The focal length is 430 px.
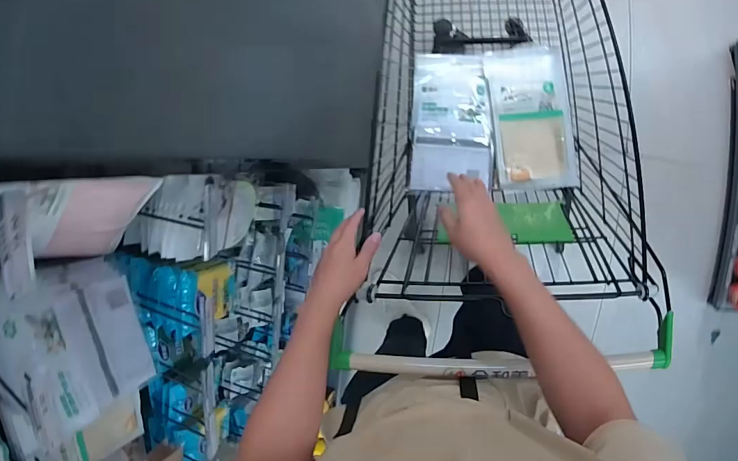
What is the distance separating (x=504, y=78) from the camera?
936 mm

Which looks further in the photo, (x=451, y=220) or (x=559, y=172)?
(x=559, y=172)

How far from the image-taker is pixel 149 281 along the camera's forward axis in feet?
2.534

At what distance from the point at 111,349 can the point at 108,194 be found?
0.235 m

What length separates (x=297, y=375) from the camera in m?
0.507

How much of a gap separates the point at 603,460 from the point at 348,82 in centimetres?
104.7

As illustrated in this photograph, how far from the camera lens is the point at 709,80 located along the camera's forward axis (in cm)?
123.1

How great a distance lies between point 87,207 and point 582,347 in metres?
0.641

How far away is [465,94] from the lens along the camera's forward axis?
37.70 inches

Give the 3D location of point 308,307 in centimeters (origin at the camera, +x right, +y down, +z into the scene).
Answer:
(-8.0, 10.4, 56.4)

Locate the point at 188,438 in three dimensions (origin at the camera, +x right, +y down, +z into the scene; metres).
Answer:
(-0.422, 0.507, 0.867)

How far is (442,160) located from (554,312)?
1.898 feet

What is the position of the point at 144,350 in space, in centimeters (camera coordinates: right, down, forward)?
(-36.6, 20.6, 61.7)

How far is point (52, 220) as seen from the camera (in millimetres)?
456

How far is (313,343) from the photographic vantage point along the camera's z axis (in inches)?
21.16

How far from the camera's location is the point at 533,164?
0.936 meters

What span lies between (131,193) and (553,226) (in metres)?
0.759

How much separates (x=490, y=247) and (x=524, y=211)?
13.88 inches

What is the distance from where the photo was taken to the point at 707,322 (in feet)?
4.431
